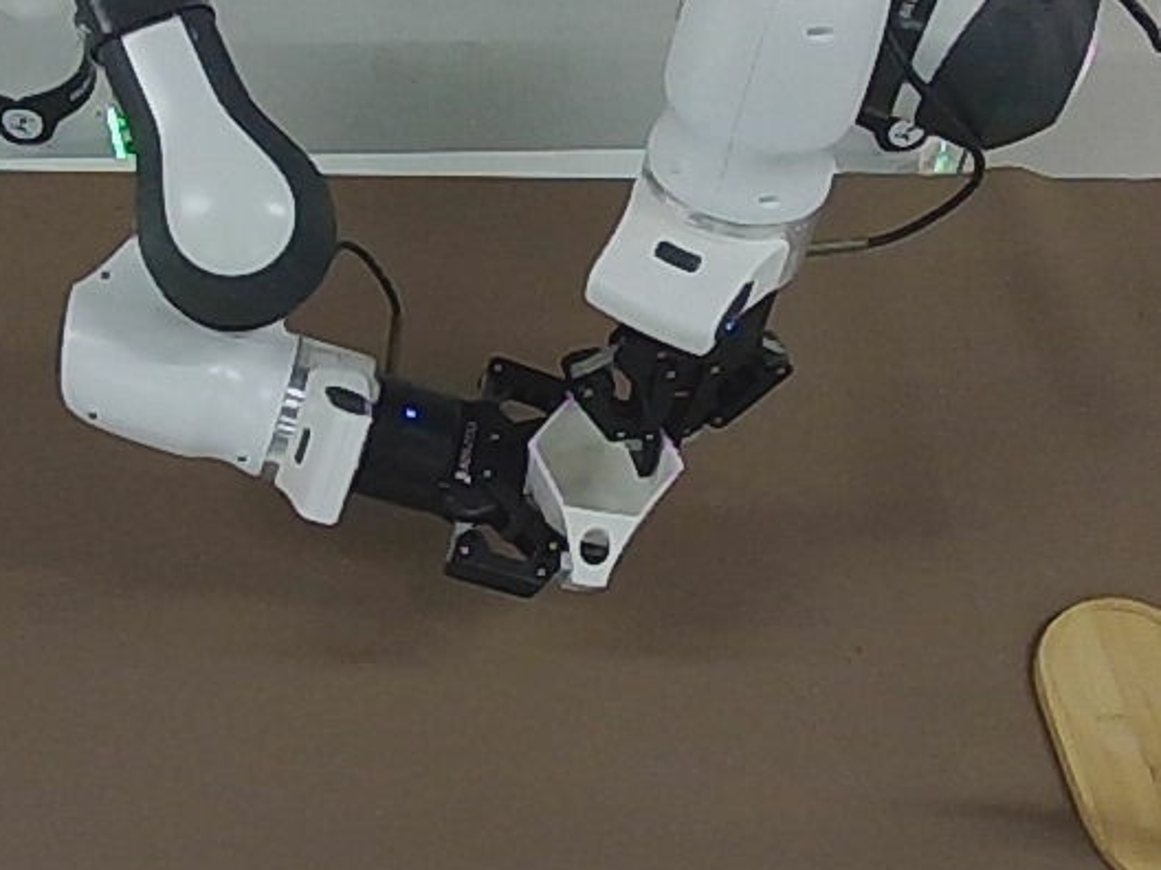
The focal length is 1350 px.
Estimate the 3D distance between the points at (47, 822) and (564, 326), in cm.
56.3
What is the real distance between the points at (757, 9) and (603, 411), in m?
0.258
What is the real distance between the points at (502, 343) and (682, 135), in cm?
53.7
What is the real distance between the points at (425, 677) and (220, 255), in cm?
39.8
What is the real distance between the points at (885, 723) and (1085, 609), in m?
0.177
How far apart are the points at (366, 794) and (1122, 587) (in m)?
0.574
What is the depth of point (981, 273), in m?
1.174
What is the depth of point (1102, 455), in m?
1.067
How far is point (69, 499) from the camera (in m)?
1.036
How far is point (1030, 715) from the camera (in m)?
0.937
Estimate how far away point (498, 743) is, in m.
0.922
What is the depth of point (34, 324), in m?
1.137
